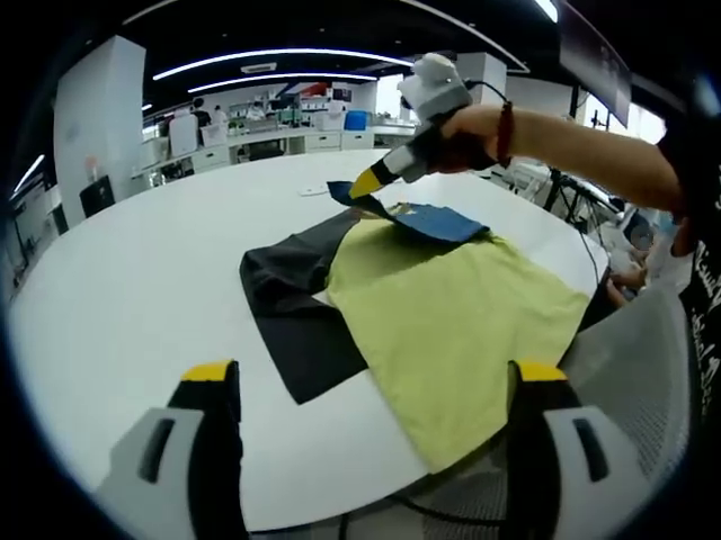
Is the blue sleeve at (434, 221) farther from the camera than the dark template at (295, 321), or is it the other way around?
Options: the blue sleeve | the dark template
the blue sleeve
How distant is the blue sleeve at (434, 221) from the dark template at (295, 321)?
Options: 158 mm | 340 mm
340 mm
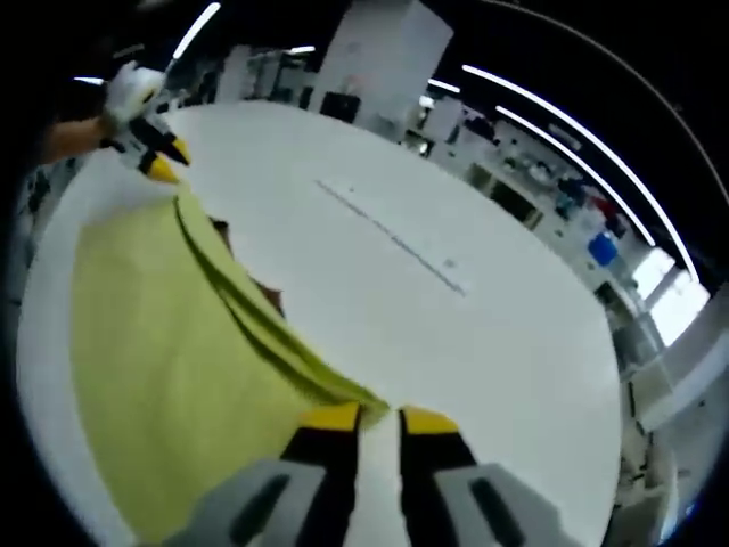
Is the surface at (575, 341) farther from the camera than the surface at (395, 460), or is it the other way around?
Options: the surface at (395, 460) | the surface at (575, 341)
the surface at (575, 341)
How distant is the white strip at (393, 239) from the surface at (522, 354)?
Options: 224 mm | 153 mm
224 mm
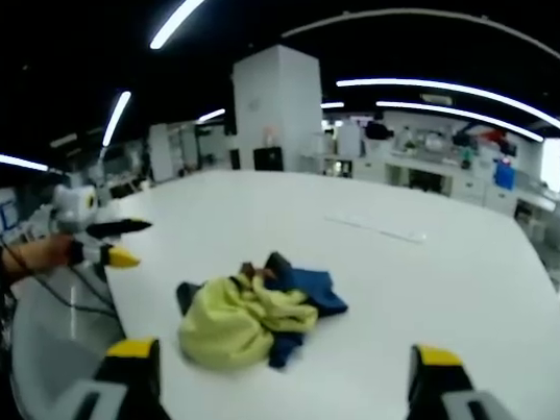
Is the surface at (284, 133) farther from the camera than the garment at (250, 314), or is it the other way around?
Options: the garment at (250, 314) | the surface at (284, 133)
the surface at (284, 133)
How distant is the garment at (250, 314) from the surface at (238, 150)?
Options: 5843 mm | 3492 mm
3492 mm
